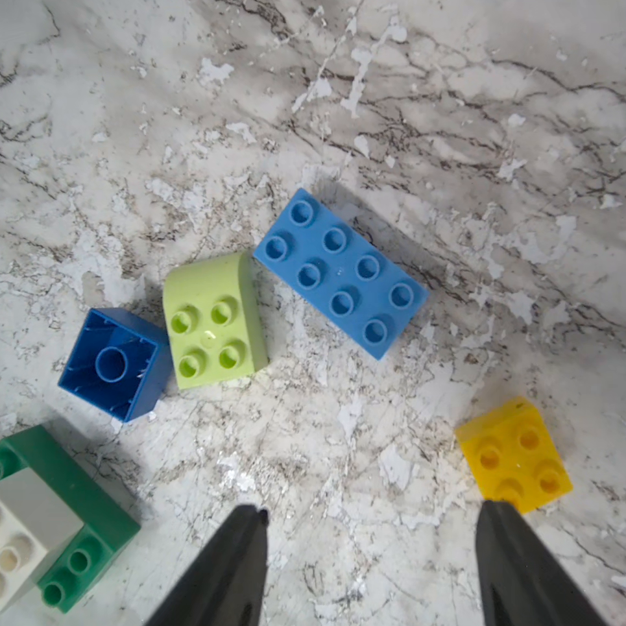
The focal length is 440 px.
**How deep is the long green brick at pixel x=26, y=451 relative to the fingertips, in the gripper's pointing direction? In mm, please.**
68 millimeters

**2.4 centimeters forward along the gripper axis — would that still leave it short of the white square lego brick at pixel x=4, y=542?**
Yes

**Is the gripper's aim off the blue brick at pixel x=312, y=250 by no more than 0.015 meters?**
No

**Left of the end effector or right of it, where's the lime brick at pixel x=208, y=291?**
Left

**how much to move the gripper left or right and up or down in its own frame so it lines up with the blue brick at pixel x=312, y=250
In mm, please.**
Left 20 millimeters; up 23 millimeters

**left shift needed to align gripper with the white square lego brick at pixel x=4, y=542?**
Yes

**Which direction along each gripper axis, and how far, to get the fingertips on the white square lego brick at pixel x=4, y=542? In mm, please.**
Left 128 millimeters; down 59 millimeters; forward 37 millimeters

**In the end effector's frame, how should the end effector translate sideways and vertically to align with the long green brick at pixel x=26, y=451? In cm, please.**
Left 13.9 centimeters; down 5.0 centimeters

